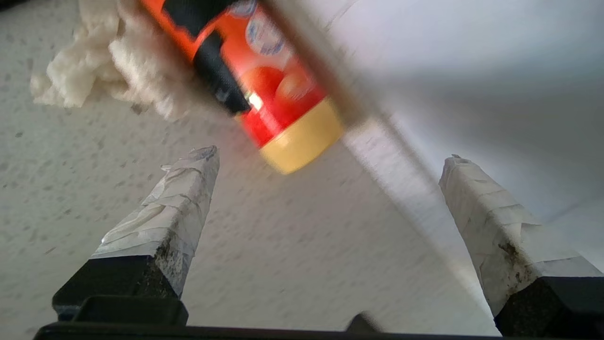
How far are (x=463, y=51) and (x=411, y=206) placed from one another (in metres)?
0.12

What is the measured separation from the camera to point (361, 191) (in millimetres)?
214

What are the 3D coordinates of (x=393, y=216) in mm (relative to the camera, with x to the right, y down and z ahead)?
(66, 31, 224)

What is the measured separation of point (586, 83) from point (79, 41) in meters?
0.23

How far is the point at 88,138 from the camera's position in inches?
5.84

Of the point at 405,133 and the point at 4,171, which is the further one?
the point at 405,133

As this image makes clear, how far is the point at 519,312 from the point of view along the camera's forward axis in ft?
0.26

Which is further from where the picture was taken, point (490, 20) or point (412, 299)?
point (412, 299)

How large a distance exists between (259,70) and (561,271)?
0.15 m

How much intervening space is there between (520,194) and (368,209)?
95 millimetres

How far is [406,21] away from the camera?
0.16m

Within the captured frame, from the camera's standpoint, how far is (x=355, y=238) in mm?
209

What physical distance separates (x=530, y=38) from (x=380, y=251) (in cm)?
14.9

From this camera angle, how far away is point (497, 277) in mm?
87

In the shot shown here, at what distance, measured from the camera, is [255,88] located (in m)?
0.17

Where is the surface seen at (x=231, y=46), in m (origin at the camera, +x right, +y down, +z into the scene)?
(-0.040, -0.071, 0.169)

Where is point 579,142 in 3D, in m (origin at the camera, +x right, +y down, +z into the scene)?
(0.135, -0.016, 0.149)

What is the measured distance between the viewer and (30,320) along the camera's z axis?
134 millimetres

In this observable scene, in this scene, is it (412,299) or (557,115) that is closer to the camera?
(557,115)

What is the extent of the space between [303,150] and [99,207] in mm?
110

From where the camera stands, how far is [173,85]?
165 millimetres
